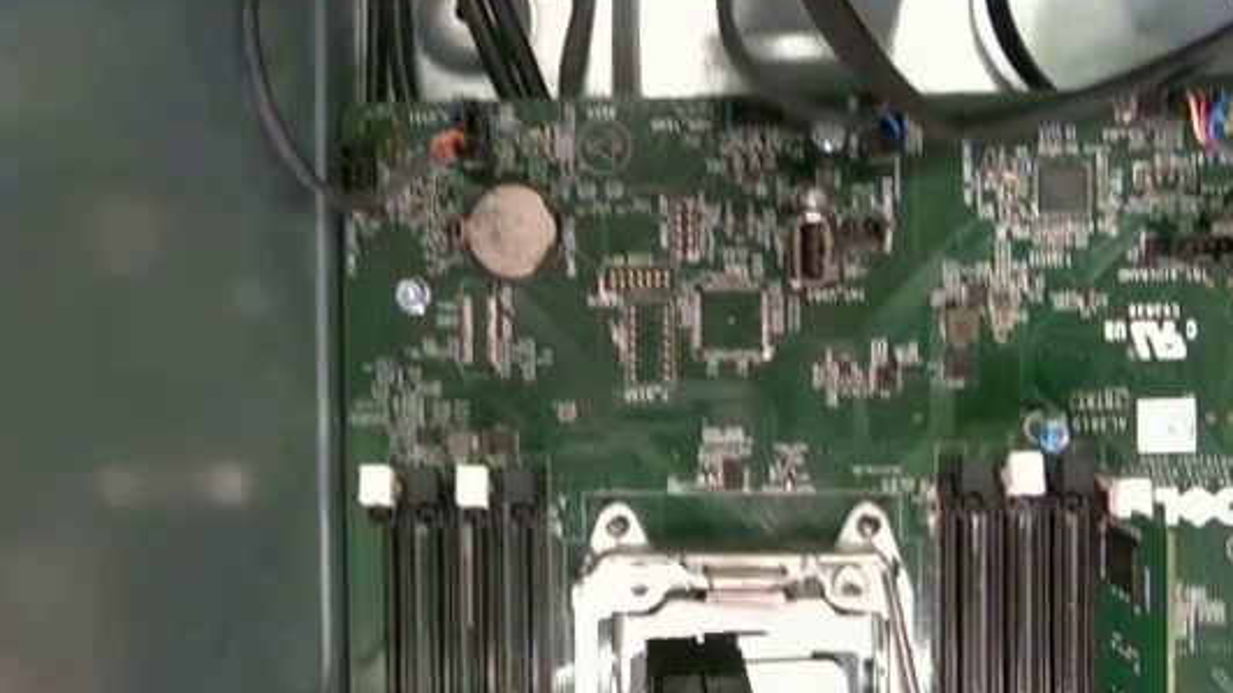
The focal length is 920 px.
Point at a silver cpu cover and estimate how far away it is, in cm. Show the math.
Position in the image: (816, 617)
Edge pixels: (575, 636), (912, 636)
Size in pixels = 912 − 575 = 337 px
Physical size ≈ 7.4 cm
Distance = focal length × physical size / size in pixels = 920 × 7.4 / 337 = 20.2 cm
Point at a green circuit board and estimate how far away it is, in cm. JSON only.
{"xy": [719, 316], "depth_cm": 20.7}
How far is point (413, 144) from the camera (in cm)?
21.0
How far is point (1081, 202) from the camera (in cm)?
20.3
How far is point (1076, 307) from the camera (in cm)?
20.4
